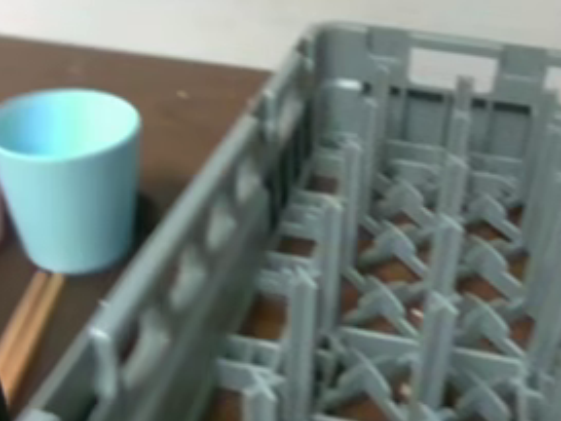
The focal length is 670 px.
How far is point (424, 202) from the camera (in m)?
0.444
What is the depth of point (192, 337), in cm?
27.6
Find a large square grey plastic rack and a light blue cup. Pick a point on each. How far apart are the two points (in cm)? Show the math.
Large square grey plastic rack: at (446, 276), depth ≈ 36.1 cm
Light blue cup: at (58, 132), depth ≈ 37.7 cm
Offset in the image plane ≈ 23.2 cm
Depth offset = 37.7 - 36.1 = 1.6 cm
Distance = √(offset in the image plane² + depth offset²) = √(23.2² + 1.6²) = 23.3 cm
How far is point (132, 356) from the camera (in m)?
0.237
